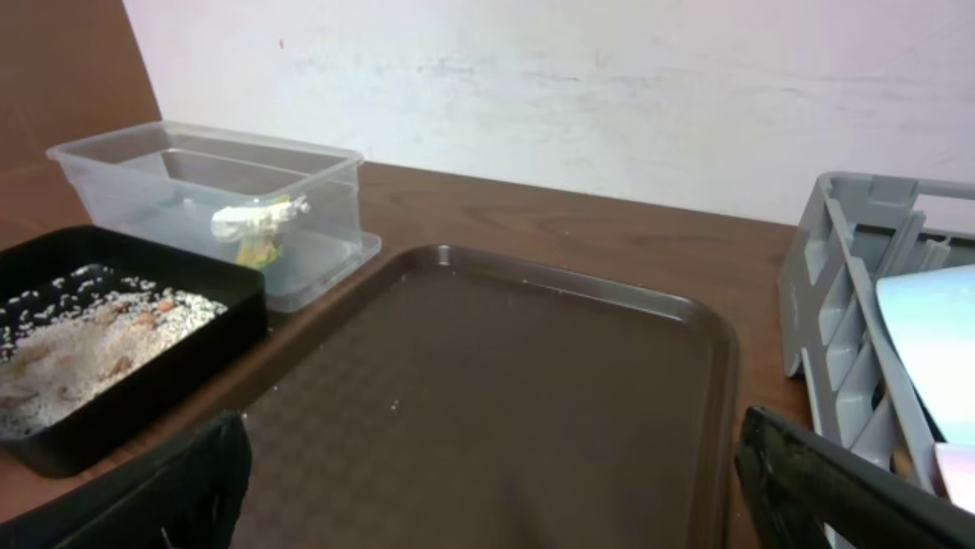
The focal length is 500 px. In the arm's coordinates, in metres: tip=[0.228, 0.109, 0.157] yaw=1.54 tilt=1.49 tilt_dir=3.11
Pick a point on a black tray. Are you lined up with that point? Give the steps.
Black tray: at (63, 449)
Going straight down, the gripper lands: below the image
Gap right in the image ~ -0.244 m
Gap up in the image ~ 0.126 m
Image right, in the arm's axes = (cos(yaw), sin(yaw)) = (cos(1.54), sin(1.54)) = (0.031, 1.000)
Image up, in the arm's axes = (-sin(yaw), cos(yaw)) = (-1.000, 0.031)
Move = gap right * image right + gap up * image up = -0.244 * (0.031, 1.000) + 0.126 * (-1.000, 0.031) = (-0.134, -0.240) m
Target = tip + move = (0.228, 0.109) + (-0.134, -0.240) = (0.094, -0.131) m
Length of the move = sqrt((-0.134)**2 + (-0.240)**2) = 0.275 m
Lined up (within 0.02 m)? 0.275 >= 0.02, so no
